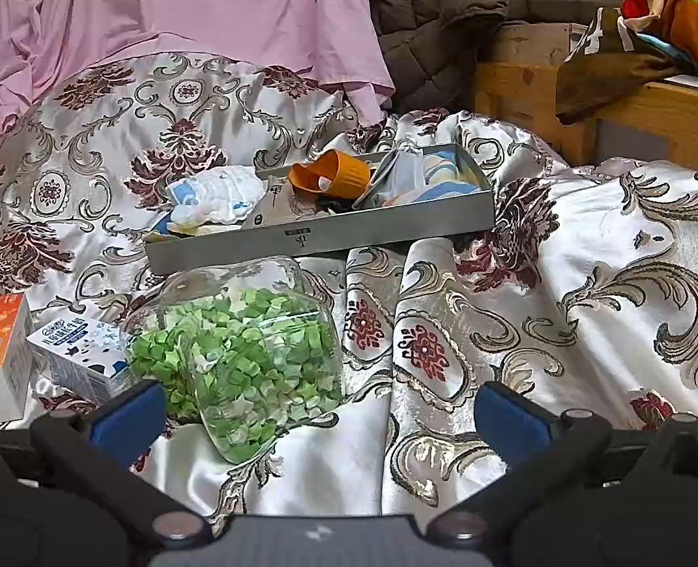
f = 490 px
how far away is pixel (407,386) from the camera in this shot
Around 10.6 inches

Give the pixel coordinates of the grey metal tray. If it isn't there, say unknown.
(315,239)

What distance separates pixel (266,407) from pixel (655,225)?
Around 10.7 inches

Give a pixel on a small blue-and-white carton, and its distance along the optical axis in inches. If it isn't there, say unknown.
(77,353), 12.0 inches

Point to the orange cup. If it isn't there, say unknown.
(332,177)

